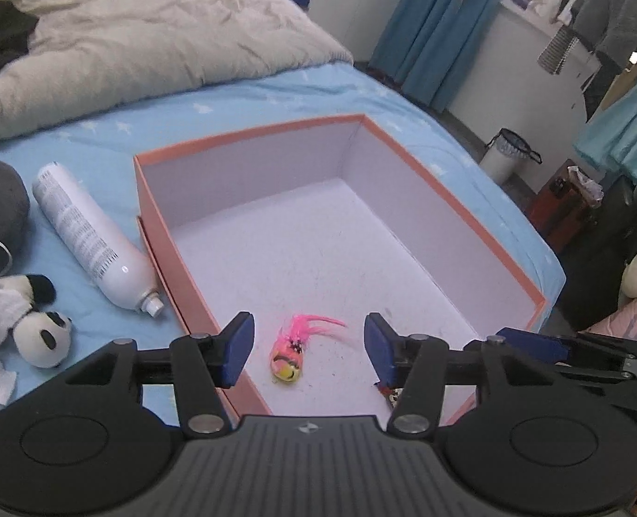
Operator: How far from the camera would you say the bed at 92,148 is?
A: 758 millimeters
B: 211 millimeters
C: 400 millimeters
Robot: C
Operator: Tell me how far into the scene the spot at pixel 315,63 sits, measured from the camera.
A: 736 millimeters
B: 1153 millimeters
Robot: A
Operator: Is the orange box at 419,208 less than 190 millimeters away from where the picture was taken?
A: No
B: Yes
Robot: A
